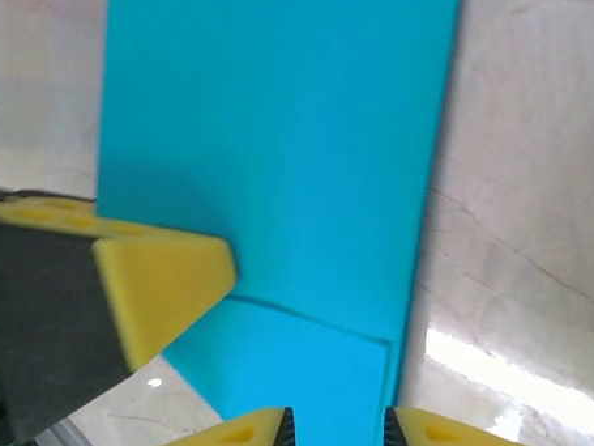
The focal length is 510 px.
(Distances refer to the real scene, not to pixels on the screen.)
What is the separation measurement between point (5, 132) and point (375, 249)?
0.31m

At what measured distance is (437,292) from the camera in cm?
13.2

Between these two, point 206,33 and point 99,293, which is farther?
point 206,33

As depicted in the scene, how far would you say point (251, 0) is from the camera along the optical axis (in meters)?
0.15

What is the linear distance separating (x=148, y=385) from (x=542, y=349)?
187mm

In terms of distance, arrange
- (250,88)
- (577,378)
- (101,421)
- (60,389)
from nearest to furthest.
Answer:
(577,378)
(60,389)
(250,88)
(101,421)

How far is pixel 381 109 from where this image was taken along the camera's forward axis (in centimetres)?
13.7

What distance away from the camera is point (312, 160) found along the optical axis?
14.9 centimetres

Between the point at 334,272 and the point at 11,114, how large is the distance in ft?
0.95

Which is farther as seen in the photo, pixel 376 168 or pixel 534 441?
pixel 376 168

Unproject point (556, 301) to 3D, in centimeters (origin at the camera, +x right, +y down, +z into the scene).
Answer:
(5.8, 1.8, 11.1)

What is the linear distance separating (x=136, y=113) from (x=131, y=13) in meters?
0.03

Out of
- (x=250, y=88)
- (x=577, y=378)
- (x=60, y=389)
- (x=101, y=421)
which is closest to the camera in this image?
(x=577, y=378)

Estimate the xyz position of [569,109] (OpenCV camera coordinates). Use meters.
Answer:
(0.058, -0.024, 0.106)

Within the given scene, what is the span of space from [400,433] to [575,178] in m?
0.07

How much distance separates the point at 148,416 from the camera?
247 mm

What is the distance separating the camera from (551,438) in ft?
0.37

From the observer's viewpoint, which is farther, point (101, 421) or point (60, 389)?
point (101, 421)

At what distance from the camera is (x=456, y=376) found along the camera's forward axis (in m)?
0.13

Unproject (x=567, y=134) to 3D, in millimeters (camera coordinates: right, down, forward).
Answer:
(58, -19, 107)

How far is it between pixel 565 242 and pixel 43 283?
12.2 centimetres

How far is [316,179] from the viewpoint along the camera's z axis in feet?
0.49

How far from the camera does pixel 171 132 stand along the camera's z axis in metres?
0.16
